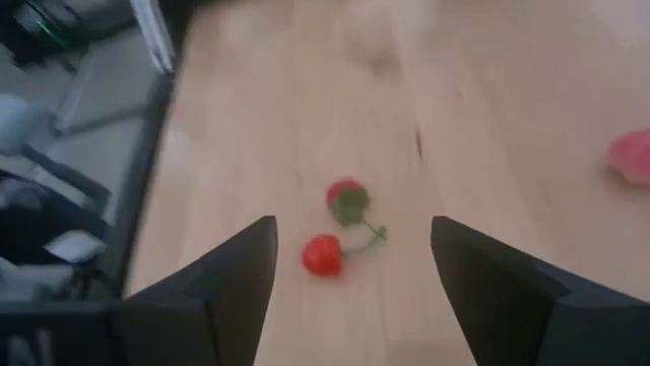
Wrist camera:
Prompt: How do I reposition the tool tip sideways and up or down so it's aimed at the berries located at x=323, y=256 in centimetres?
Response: left: 1.2 and down: 5.1

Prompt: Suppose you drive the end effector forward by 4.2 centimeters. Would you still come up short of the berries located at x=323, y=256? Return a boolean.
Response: true

